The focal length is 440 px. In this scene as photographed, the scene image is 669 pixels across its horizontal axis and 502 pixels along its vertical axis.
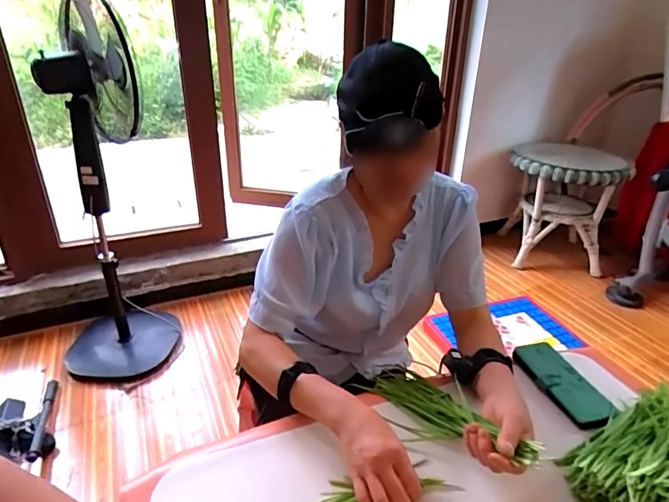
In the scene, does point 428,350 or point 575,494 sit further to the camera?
point 428,350

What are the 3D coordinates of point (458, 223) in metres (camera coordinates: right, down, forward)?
(0.243, -0.053, 0.869)

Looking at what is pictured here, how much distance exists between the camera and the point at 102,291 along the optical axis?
6.065ft

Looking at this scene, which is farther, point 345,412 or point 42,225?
point 42,225

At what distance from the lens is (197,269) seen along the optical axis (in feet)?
6.917

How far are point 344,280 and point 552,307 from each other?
211.7 centimetres

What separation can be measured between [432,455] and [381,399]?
11.2 centimetres

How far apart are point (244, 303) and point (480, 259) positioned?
1.440 meters

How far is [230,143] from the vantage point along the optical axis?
7.681 ft

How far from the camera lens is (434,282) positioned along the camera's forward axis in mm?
864

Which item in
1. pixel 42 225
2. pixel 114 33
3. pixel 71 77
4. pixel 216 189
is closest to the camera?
pixel 114 33

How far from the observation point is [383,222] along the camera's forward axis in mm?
786

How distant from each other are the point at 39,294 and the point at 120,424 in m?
0.727

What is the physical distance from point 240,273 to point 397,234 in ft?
4.727

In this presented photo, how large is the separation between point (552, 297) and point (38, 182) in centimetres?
263.3

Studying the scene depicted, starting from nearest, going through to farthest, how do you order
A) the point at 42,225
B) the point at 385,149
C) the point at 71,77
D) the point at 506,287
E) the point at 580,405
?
the point at 385,149 < the point at 580,405 < the point at 71,77 < the point at 42,225 < the point at 506,287

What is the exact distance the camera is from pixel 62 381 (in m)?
1.665

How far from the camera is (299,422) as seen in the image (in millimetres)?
645

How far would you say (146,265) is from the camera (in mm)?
1953

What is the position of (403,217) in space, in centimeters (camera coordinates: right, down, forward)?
(12.1, -5.8, 77.2)

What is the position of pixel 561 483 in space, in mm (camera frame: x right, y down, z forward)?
(297, 303, 594)

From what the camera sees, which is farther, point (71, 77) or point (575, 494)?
point (71, 77)

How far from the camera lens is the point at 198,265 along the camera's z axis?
2.108 m
